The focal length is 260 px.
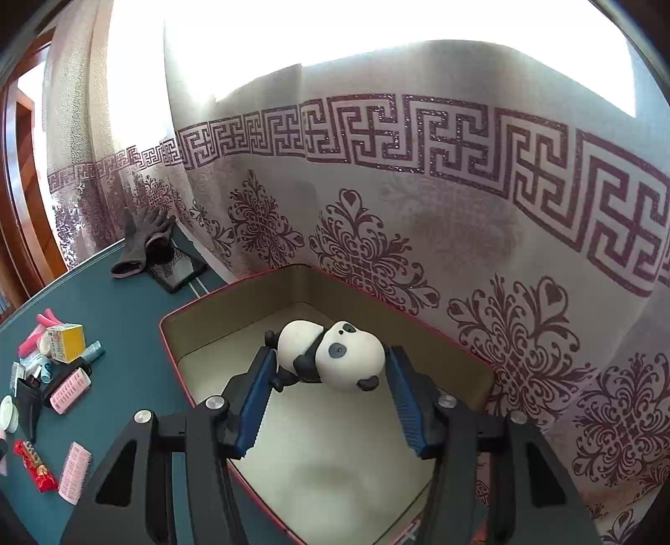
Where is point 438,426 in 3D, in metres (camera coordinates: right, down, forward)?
(0.035, 0.044, 0.068)

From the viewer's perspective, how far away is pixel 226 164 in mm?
275

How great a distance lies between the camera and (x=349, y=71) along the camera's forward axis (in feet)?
0.38

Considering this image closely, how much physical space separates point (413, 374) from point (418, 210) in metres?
0.11

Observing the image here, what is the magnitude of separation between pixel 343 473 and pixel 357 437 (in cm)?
3.4

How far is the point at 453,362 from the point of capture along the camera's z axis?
19.5 cm

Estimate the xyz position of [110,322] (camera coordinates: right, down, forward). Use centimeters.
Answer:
(-33.5, 5.4, 28.4)

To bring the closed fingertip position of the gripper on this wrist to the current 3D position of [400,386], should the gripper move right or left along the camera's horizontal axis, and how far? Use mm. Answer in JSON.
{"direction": "right", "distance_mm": 27}

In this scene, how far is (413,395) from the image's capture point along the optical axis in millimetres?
80

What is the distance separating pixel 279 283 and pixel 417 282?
0.16 meters

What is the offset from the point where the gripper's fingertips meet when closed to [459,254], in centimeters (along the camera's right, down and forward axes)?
(8.3, -5.8, 2.2)

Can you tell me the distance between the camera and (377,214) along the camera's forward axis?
176 mm

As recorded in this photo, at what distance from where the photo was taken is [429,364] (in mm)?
217

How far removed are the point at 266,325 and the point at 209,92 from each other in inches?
11.10

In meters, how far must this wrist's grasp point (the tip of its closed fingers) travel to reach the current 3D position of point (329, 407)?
0.10

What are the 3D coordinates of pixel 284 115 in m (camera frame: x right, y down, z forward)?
(-0.041, -0.156, 0.193)

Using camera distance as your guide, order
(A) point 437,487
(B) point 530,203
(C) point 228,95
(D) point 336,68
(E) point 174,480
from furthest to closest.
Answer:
(C) point 228,95 → (E) point 174,480 → (D) point 336,68 → (B) point 530,203 → (A) point 437,487

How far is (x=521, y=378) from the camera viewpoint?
129 millimetres

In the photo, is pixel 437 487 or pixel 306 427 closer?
pixel 437 487

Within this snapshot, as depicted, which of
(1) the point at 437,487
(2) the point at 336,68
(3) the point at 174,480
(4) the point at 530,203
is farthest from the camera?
(3) the point at 174,480

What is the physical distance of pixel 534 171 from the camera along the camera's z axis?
80mm

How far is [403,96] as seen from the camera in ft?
0.37

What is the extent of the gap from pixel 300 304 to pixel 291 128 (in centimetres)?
20.0

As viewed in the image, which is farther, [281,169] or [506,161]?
[281,169]

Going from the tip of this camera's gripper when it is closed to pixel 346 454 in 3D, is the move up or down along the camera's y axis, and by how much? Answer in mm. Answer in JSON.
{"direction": "down", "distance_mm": 94}

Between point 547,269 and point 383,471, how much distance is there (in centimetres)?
17.4

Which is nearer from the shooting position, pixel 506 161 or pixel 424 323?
pixel 506 161
